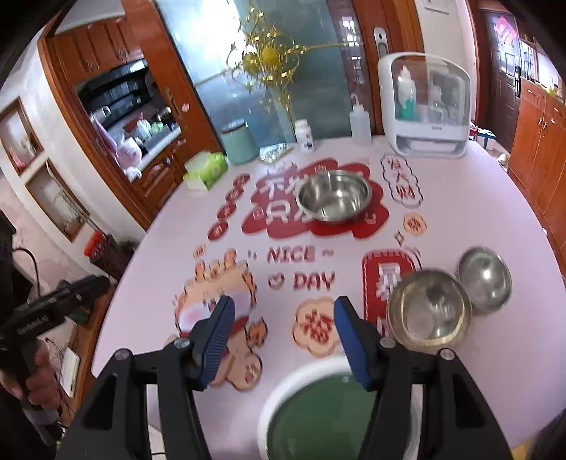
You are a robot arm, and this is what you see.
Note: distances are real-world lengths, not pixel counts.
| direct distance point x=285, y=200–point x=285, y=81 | 42.7 centimeters |
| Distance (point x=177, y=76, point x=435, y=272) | 92.7 centimeters |
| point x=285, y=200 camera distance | 51.4 centimeters |
